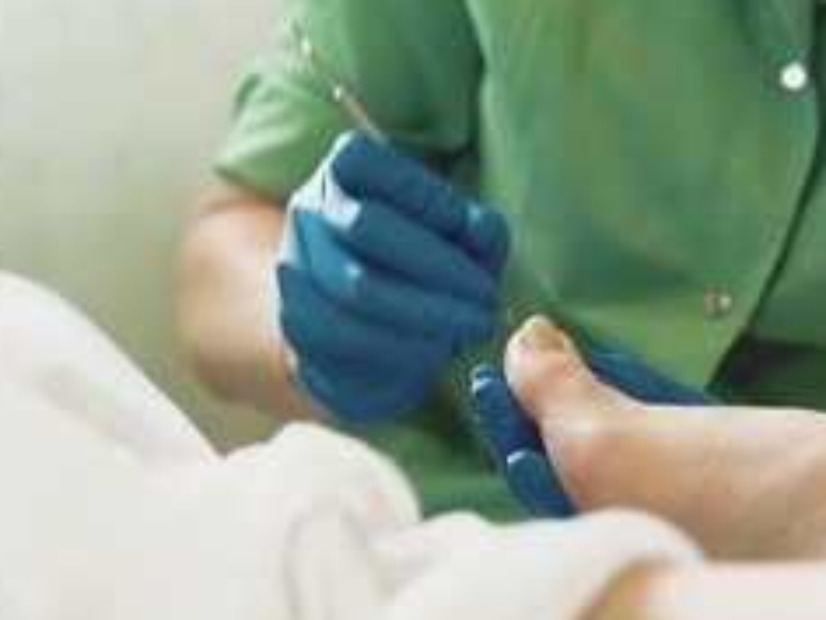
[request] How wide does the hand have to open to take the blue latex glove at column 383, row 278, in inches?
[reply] 4.3 in
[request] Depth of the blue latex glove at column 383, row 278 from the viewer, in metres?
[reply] 1.179 m
